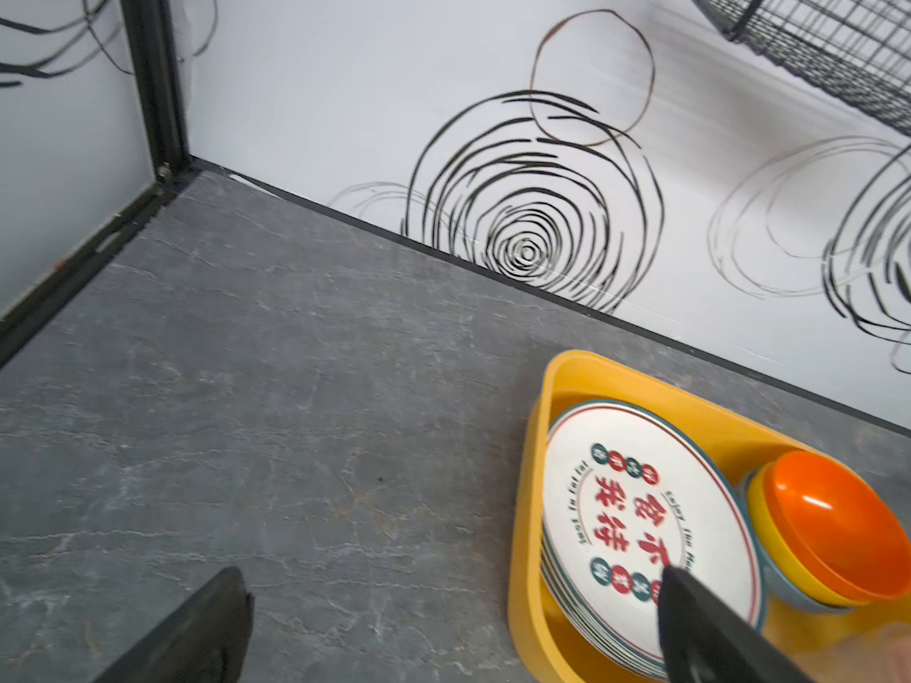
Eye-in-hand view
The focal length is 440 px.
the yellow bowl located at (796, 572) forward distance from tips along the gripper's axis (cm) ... 16.5
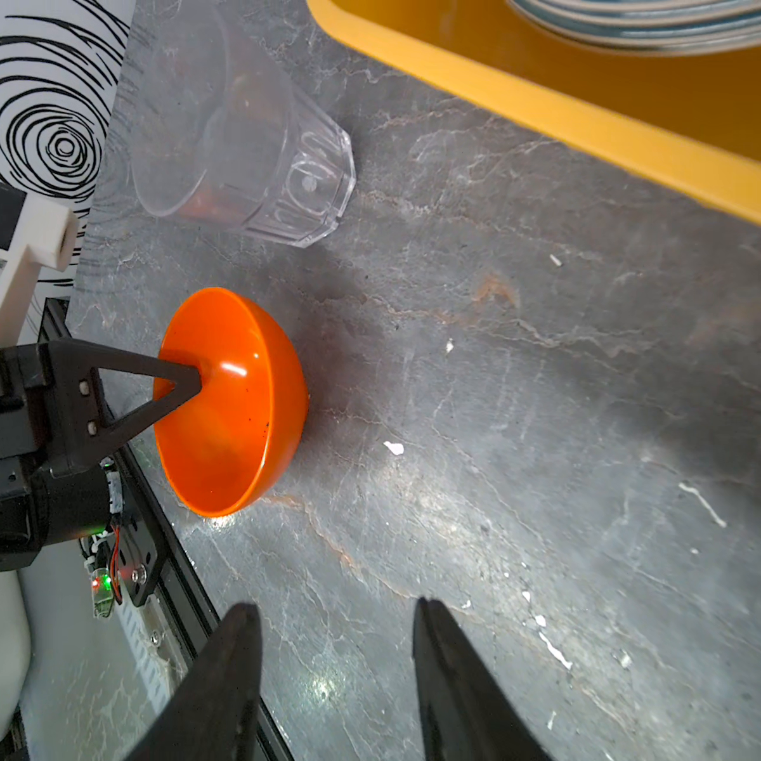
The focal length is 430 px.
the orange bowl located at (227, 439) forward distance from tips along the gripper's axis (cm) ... 16.4
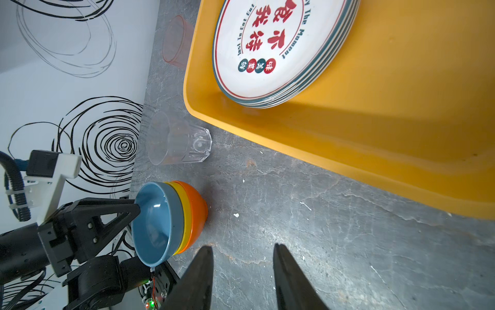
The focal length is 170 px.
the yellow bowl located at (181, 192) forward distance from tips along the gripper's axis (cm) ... 16.0
